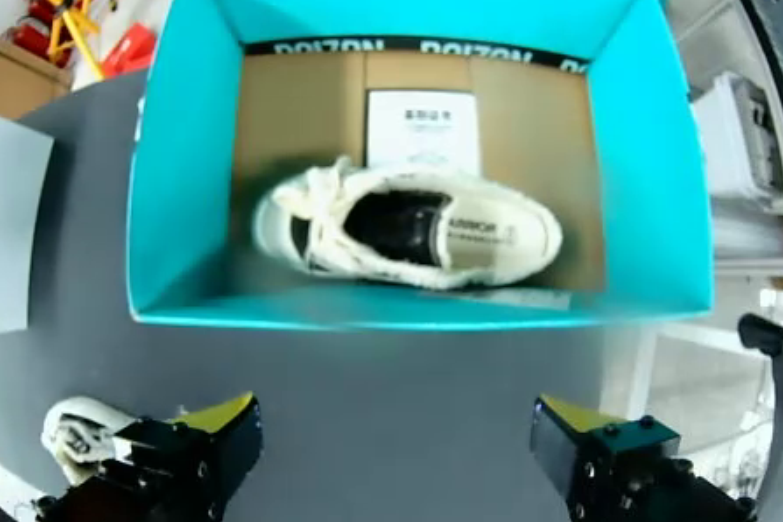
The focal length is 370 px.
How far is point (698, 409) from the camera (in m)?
0.359
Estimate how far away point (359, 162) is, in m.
0.345
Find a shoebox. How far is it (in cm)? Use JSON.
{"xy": [268, 69], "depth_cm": 33.7}
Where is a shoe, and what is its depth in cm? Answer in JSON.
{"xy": [428, 226], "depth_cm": 26.3}
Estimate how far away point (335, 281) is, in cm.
31.9
